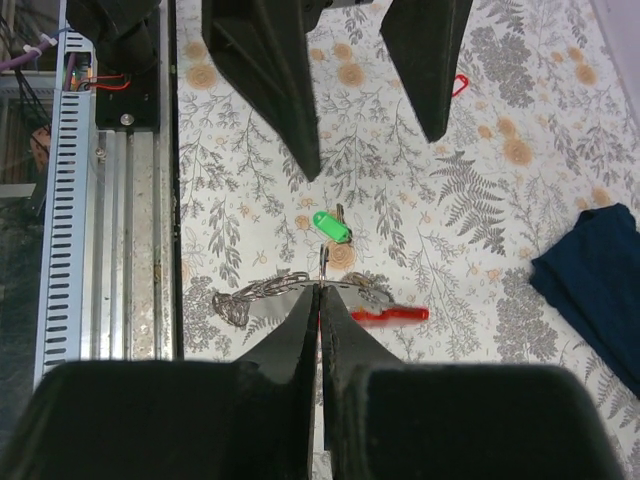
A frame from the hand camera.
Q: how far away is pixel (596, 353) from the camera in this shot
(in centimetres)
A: 49.4
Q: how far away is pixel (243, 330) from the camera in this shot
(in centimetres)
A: 42.5
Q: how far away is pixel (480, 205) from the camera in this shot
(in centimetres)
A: 52.5
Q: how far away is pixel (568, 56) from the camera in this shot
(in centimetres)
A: 63.9
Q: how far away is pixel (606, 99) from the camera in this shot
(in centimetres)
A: 62.8
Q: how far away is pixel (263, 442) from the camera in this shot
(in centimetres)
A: 3.8
